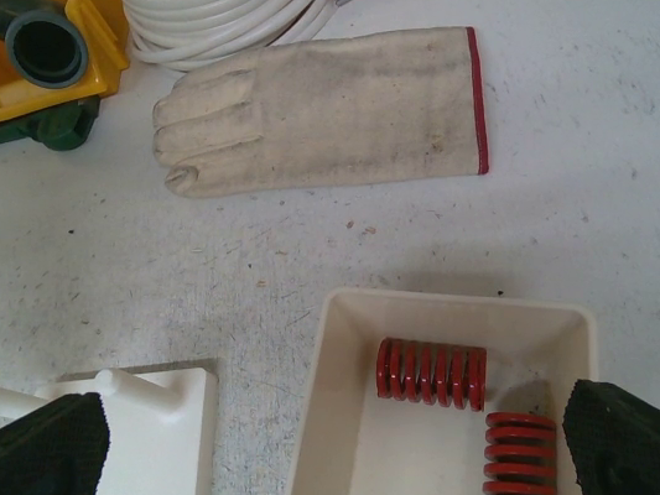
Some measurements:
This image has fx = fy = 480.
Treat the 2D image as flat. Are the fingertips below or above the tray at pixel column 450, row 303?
below

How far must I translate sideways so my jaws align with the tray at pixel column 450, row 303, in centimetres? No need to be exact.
right by 5 centimetres

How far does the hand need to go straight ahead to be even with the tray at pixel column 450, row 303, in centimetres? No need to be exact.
10 centimetres

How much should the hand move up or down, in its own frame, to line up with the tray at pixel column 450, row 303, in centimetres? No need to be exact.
down by 4 centimetres

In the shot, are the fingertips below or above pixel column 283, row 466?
above

